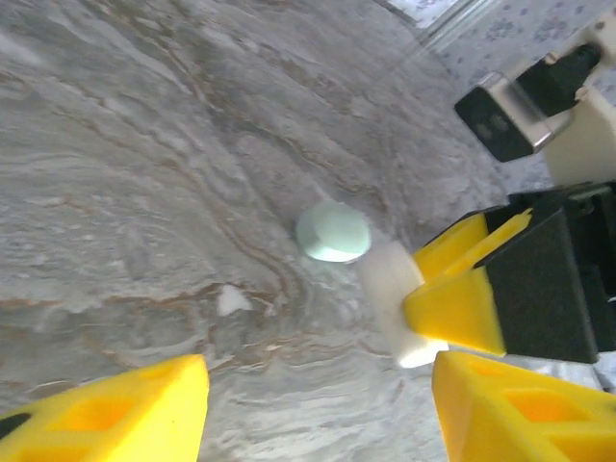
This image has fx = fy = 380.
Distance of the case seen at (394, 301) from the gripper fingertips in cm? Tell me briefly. My estimate: 7.8 centimetres.
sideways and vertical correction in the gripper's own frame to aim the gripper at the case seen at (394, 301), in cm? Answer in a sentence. It's 3.3 centimetres right and 2.6 centimetres down in the gripper's frame.
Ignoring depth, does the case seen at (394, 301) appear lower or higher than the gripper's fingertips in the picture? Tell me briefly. In the picture, the case seen at (394, 301) appears higher than the gripper's fingertips.
